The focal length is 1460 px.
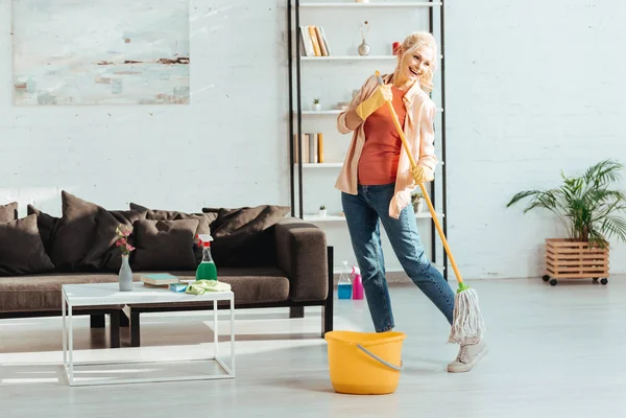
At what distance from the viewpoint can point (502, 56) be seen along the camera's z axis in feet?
36.7

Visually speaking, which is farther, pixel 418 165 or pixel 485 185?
pixel 485 185

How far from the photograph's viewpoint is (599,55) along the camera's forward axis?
37.1ft

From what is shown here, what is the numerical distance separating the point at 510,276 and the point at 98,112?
342 cm

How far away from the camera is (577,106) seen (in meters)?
11.3

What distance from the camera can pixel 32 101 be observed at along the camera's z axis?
10449 mm

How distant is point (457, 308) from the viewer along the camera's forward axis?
630cm

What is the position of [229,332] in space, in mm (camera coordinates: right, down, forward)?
(-463, 682, 8038)

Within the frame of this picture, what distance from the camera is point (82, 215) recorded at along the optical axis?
8130 mm

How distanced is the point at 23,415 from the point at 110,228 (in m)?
2.64

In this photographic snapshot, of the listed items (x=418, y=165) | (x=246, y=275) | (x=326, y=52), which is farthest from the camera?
(x=326, y=52)

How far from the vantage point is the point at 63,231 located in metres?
8.05

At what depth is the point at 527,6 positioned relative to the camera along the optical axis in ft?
36.6

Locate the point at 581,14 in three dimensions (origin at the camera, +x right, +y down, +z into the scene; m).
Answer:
(2.07, -1.50, 11.24)

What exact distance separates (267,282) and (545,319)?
1.94 meters

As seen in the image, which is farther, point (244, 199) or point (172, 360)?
point (244, 199)

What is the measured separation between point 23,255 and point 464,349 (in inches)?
102

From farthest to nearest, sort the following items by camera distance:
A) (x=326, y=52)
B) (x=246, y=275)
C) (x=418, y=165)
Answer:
(x=326, y=52)
(x=246, y=275)
(x=418, y=165)

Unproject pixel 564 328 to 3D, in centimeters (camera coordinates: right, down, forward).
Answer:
(140, 67, 811)

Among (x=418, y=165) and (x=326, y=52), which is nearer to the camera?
(x=418, y=165)

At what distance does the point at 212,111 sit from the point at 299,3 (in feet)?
3.38

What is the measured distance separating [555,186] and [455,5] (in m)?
1.60

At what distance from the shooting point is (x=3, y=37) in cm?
1036
